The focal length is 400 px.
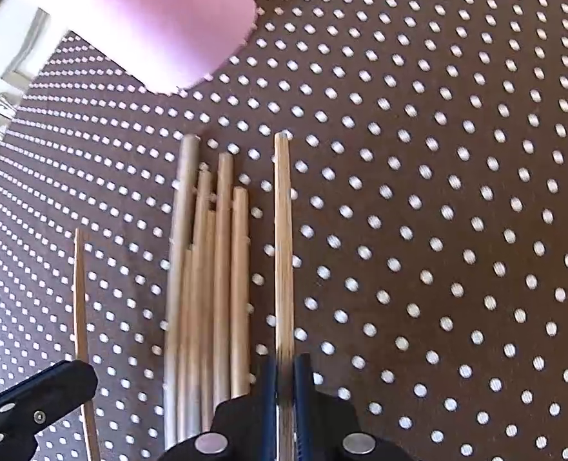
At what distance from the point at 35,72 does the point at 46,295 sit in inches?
15.90

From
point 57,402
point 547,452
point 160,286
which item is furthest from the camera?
point 160,286

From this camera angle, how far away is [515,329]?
107mm

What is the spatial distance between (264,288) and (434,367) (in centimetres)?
6.7

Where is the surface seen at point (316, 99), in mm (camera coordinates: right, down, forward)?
(13, -55, 159)

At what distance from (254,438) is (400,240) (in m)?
0.081

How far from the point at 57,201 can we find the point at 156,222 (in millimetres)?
90

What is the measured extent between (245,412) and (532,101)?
0.469 ft

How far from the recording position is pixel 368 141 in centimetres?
14.5

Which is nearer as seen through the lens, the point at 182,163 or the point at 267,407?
the point at 267,407

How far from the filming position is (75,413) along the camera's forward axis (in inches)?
6.63

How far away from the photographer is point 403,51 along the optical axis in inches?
5.87

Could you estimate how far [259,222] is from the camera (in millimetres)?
153

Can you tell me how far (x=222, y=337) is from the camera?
0.142 m

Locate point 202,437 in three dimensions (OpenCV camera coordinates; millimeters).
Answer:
(-18, 45, 77)

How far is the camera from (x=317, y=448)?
0.075 meters

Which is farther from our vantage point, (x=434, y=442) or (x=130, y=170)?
(x=130, y=170)

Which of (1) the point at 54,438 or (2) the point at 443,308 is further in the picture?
(1) the point at 54,438

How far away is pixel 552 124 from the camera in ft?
0.387

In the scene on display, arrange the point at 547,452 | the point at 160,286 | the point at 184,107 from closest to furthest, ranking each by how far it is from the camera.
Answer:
the point at 547,452 → the point at 160,286 → the point at 184,107

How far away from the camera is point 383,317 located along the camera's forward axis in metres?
0.125

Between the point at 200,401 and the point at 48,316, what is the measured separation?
117 mm

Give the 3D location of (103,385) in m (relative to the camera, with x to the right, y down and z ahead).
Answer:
(-0.086, 0.072, 0.164)
